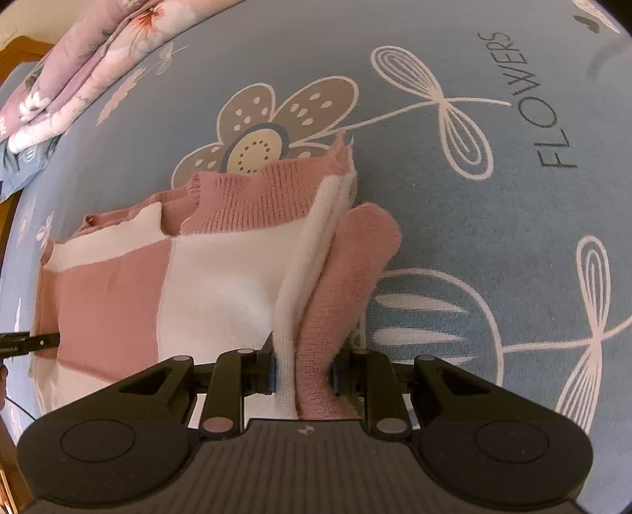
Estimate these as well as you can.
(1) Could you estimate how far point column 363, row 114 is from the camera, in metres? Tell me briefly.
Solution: 0.183 meters.
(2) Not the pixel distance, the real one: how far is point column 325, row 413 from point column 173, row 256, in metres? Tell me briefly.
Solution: Somewhere around 0.155 meters.
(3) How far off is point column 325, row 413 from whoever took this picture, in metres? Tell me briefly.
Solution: About 0.112 meters from the camera.
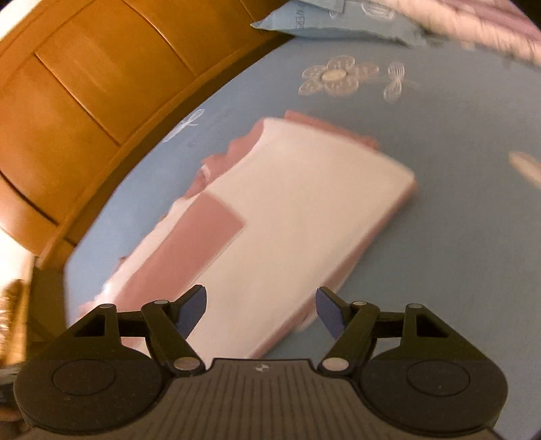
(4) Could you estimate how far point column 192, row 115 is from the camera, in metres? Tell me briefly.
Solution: 0.603 meters.
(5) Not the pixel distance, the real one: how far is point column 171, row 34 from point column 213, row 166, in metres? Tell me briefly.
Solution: Somewhere around 0.434 meters.
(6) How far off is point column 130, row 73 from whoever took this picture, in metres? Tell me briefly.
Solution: About 0.455 meters from the camera.
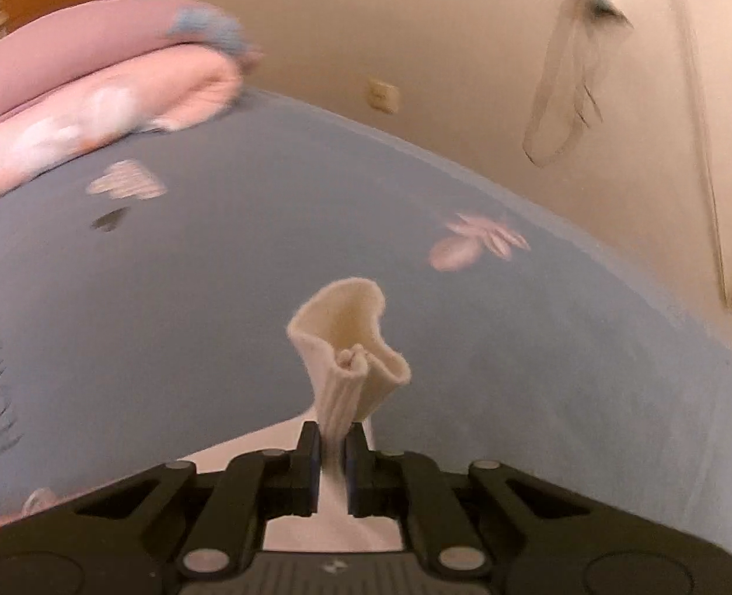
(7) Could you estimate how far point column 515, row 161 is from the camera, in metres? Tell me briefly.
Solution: 1.045 meters.
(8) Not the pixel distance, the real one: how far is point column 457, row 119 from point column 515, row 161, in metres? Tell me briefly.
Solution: Somewhere around 0.193 meters.
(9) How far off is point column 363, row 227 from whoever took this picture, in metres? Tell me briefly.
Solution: About 0.423 meters from the camera.
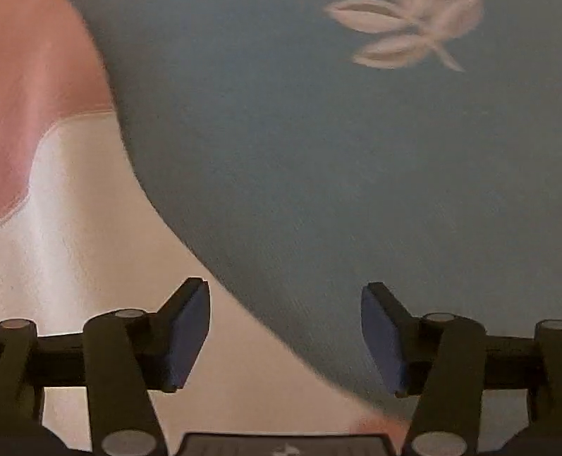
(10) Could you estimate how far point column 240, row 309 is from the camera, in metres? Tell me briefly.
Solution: 0.210 meters.
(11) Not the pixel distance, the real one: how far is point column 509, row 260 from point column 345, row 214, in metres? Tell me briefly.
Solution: Somewhere around 0.072 meters.
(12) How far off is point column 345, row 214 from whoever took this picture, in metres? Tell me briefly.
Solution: About 0.218 meters from the camera.
